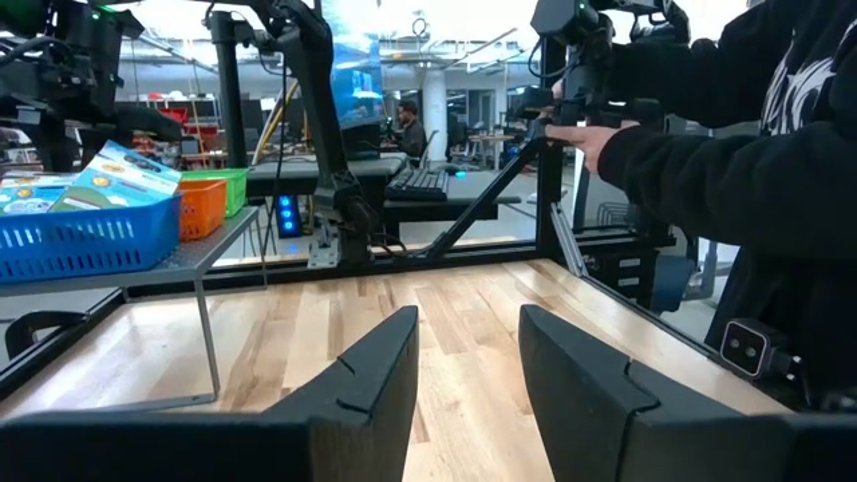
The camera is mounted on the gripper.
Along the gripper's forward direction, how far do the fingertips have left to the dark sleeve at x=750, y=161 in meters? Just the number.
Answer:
0.266
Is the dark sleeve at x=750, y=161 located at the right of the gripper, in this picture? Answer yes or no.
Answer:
yes
